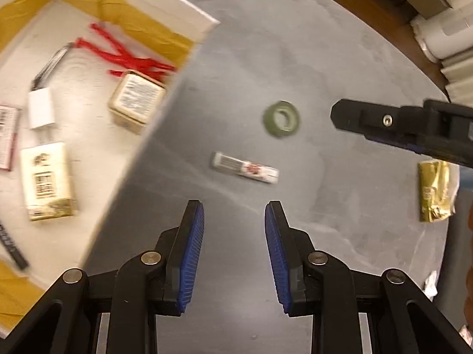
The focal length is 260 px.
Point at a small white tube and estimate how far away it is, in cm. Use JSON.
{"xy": [245, 168], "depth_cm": 32.0}
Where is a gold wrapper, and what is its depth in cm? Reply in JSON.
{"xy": [435, 190], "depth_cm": 42.8}
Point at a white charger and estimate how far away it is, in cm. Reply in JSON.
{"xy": [41, 109], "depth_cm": 22.5}
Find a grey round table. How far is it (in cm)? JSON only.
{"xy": [319, 43], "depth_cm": 41.4}
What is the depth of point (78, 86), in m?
0.26
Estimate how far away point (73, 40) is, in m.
0.26
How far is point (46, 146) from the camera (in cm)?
21.6
